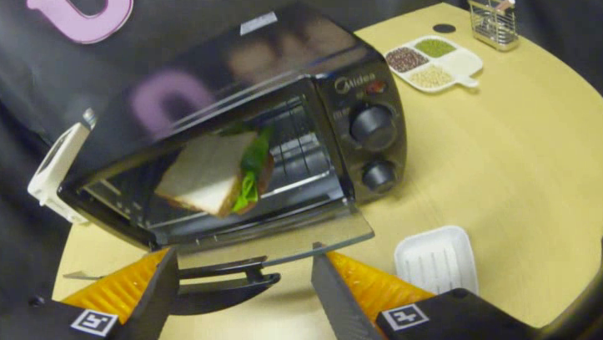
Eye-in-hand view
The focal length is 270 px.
Q1. Depth comparison between the spot at pixel x=273, y=337 and the spot at pixel x=318, y=91: which is farther?
A) the spot at pixel x=318, y=91
B) the spot at pixel x=273, y=337
A1. B

Q2. Depth comparison between the spot at pixel x=349, y=259 and the spot at pixel x=129, y=224: which is farther?
A) the spot at pixel x=129, y=224
B) the spot at pixel x=349, y=259
A2. A

Q3. Depth comparison between the spot at pixel x=67, y=54 and the spot at pixel x=217, y=122: which is farther?
A) the spot at pixel x=67, y=54
B) the spot at pixel x=217, y=122
A3. A

Q4. I'd like the distance from the camera to the spot at pixel x=404, y=19.
A) 563 mm
B) 1225 mm
A4. A

Q5. What distance separates the spot at pixel x=217, y=122 from the spot at pixel x=349, y=259?
A) 202 mm
B) 129 mm
A5. B

